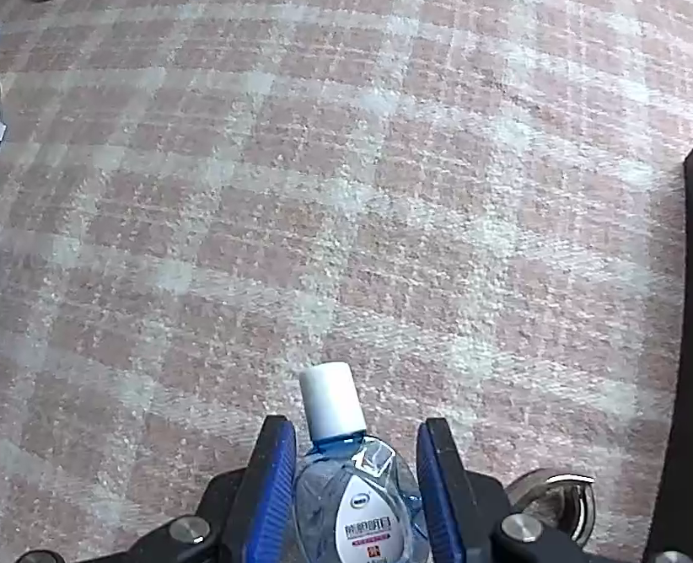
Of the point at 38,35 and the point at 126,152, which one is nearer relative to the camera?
the point at 126,152

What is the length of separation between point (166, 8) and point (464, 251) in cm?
17.0

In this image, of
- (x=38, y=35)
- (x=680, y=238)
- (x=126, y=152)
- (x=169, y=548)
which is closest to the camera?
(x=169, y=548)

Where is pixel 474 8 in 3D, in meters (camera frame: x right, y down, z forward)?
(0.051, -0.111, 0.185)

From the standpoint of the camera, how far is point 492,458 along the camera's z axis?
0.443 ft

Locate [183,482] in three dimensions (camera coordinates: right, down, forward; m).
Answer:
(-0.048, 0.059, 0.140)

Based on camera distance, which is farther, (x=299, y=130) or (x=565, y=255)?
(x=299, y=130)

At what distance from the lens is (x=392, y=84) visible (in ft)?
0.575

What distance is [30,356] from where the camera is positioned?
0.514ft

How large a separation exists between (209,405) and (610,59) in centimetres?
19.3

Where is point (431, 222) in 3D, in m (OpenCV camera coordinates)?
(0.026, -0.018, 0.158)

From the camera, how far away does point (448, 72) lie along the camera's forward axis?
17.5 centimetres

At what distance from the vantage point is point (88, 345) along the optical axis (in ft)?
0.511

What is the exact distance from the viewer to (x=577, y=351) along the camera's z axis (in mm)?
142

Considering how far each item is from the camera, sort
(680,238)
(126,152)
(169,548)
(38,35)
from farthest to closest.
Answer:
(38,35) > (126,152) > (680,238) > (169,548)

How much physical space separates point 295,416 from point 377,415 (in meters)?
0.023

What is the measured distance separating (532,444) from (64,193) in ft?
0.601

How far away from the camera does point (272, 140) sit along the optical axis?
172mm

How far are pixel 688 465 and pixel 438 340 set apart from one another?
0.082m

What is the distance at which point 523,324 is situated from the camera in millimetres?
146

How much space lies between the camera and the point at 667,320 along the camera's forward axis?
0.141 meters

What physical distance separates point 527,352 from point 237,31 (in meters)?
0.163

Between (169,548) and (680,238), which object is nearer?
(169,548)
